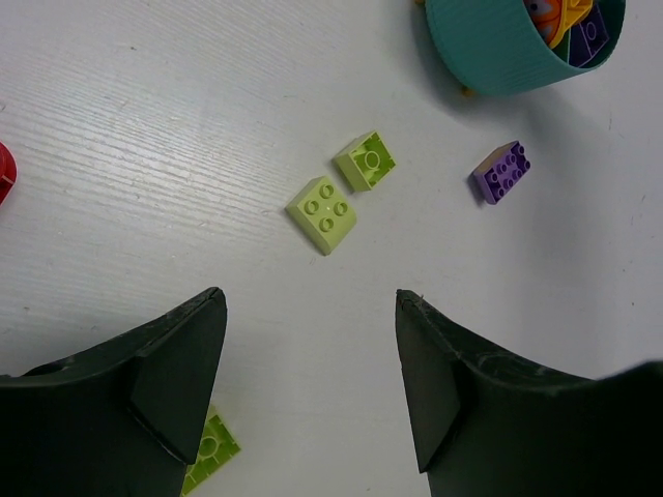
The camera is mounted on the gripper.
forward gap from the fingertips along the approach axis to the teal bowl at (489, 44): 21.9 cm
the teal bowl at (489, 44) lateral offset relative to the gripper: right 12.3 cm
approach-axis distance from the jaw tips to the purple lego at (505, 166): 21.4 cm
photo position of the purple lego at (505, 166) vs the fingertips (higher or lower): higher
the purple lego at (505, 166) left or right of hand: right
